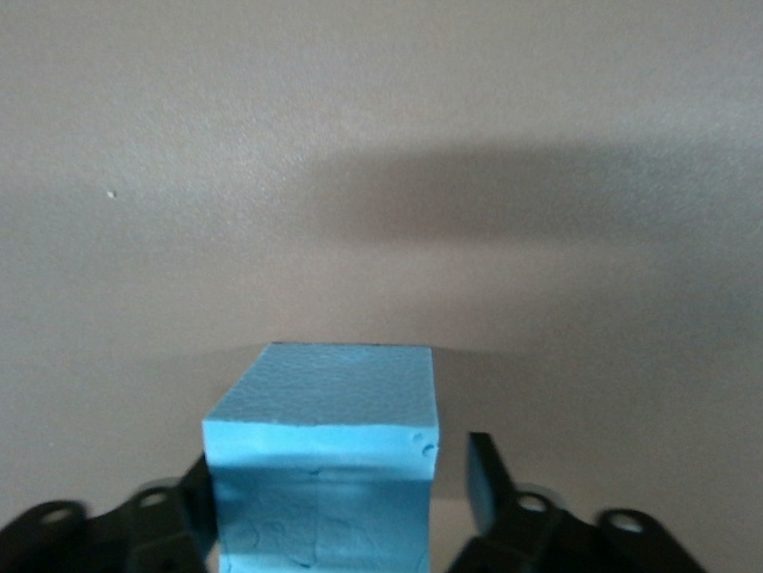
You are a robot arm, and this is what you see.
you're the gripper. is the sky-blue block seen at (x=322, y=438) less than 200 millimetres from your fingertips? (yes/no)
yes
